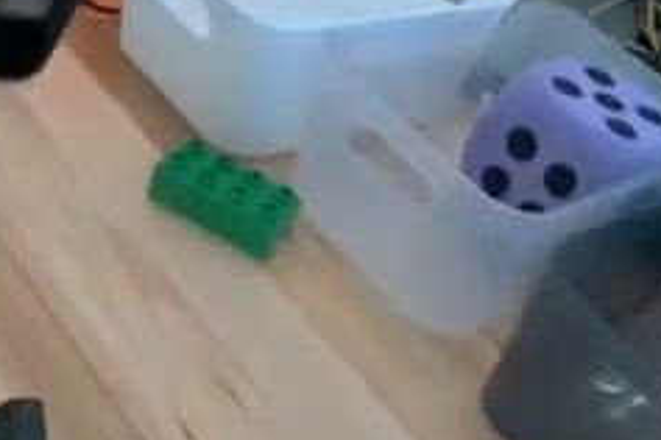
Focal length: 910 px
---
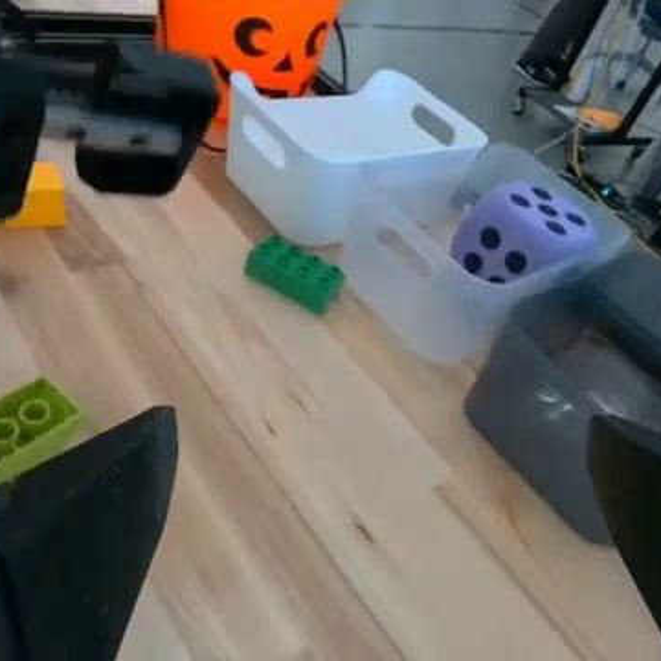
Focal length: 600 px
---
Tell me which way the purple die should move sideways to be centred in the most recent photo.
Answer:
Left
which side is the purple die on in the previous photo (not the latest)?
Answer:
Right
